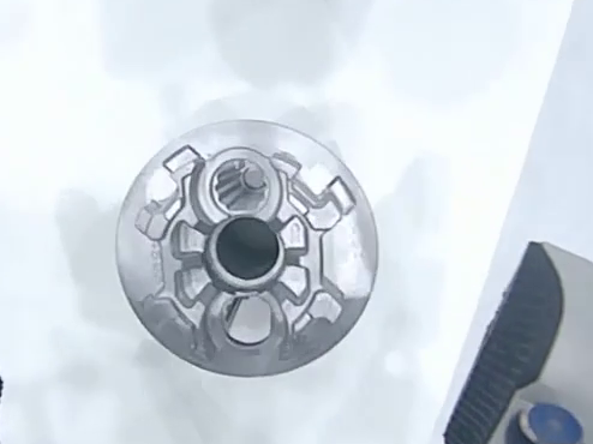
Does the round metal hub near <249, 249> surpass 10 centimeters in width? no
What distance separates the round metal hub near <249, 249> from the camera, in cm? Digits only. 12.5
